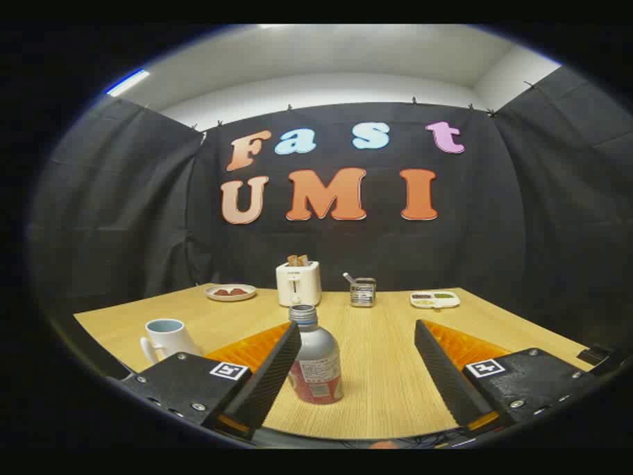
Estimate the distance from the camera to the flat dish at (x=434, y=299). Report lengths in cm. Answer in JSON. Answer: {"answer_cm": 64.7}
At what distance from the camera does the metal holder at (x=362, y=291) appear? Report lengths in cm. Answer in JSON. Answer: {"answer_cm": 69.6}
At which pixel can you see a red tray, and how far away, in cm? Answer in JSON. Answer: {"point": null, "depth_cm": null}
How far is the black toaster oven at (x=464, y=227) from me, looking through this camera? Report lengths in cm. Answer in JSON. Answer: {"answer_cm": null}
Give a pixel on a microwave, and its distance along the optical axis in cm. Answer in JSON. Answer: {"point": null, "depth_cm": null}
At which pixel can you see the table, and how far away, in cm? Answer in JSON. Answer: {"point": [379, 376], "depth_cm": 29.5}
